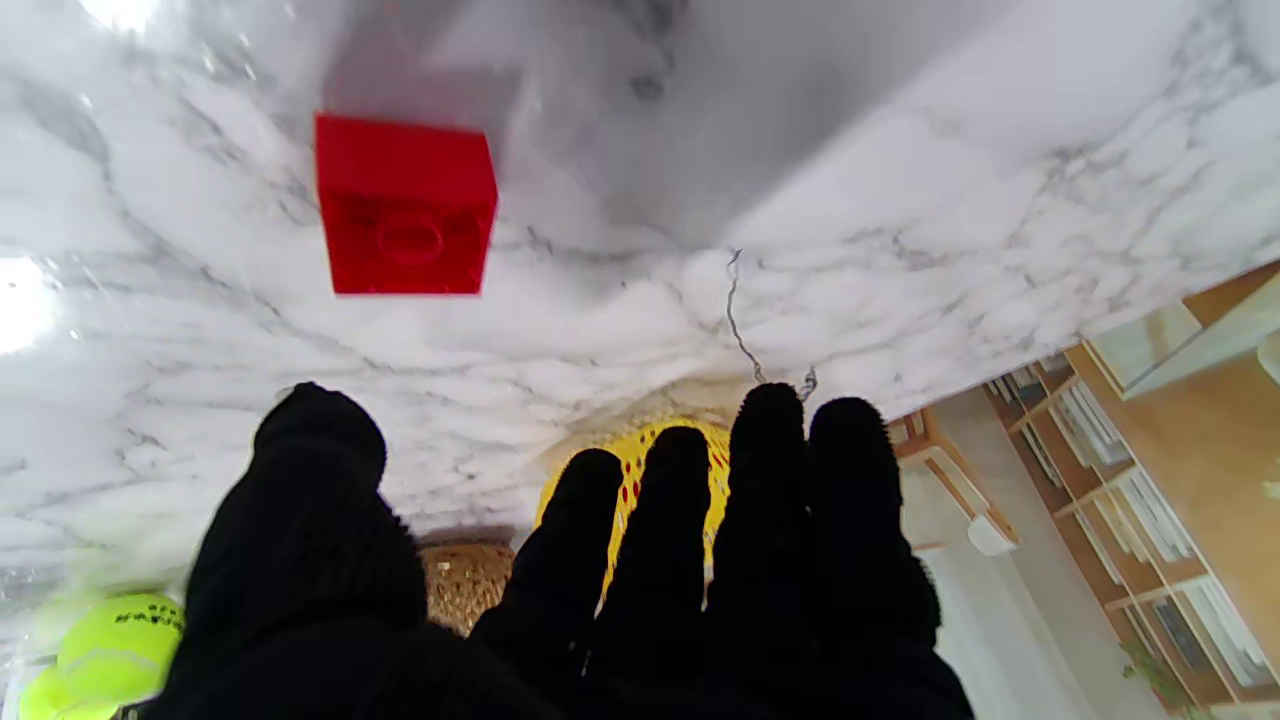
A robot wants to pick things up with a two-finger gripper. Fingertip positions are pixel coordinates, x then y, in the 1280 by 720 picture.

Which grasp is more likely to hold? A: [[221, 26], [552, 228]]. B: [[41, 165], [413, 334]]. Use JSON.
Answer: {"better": "A", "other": "misses"}

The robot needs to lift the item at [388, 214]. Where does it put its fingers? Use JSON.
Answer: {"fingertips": [[258, 176], [525, 198]]}

